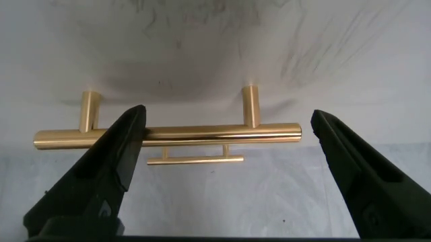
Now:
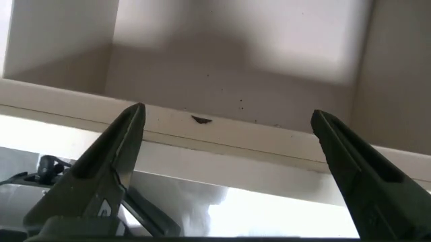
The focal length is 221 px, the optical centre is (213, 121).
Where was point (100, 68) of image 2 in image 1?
out of view
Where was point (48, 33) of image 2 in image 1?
out of view
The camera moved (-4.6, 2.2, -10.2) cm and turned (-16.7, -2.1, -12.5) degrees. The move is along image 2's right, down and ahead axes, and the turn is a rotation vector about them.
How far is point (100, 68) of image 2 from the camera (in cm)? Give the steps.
In image 1: out of view, so can't triangulate
Depth ≈ 27.4 cm
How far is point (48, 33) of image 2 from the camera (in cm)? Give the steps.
In image 1: out of view, so can't triangulate
Depth ≈ 18.8 cm
